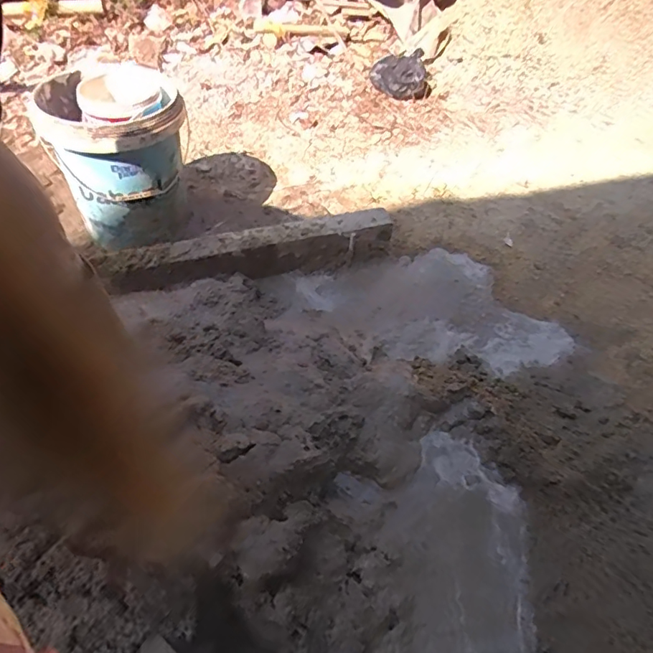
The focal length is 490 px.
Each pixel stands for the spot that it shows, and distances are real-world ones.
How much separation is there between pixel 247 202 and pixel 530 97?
1.32 m

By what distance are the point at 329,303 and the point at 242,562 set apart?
0.66 metres

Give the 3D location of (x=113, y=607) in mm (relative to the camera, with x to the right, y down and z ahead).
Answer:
(-268, 353, 622)

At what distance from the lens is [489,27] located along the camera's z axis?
199.3cm

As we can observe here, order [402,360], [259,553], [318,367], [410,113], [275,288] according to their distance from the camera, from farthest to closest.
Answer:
1. [410,113]
2. [275,288]
3. [402,360]
4. [318,367]
5. [259,553]

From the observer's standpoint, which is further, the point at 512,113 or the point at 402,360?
the point at 512,113

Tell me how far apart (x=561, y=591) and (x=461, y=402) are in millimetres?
346

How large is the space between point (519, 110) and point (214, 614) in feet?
6.38

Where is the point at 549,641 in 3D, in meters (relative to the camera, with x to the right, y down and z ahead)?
(0.335, 0.474, 0.743)

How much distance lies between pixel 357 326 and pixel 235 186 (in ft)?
2.12

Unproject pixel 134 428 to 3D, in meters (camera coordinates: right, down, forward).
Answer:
(-0.292, 0.155, 0.754)

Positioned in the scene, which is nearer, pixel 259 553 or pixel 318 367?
pixel 259 553

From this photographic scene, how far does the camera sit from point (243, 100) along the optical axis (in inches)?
71.22

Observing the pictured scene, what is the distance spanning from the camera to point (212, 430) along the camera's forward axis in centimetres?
79.2

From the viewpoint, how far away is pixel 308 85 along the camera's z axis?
1.89 m

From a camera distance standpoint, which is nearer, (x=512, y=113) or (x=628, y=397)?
(x=628, y=397)

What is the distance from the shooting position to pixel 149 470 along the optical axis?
710 mm

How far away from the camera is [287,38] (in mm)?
2046

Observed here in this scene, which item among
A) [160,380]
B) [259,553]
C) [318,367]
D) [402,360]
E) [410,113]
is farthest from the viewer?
[410,113]

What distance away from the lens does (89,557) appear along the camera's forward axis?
0.63 m

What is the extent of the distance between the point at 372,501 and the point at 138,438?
0.40 meters

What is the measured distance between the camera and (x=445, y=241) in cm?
142.8

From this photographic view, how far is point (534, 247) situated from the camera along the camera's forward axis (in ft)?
4.63
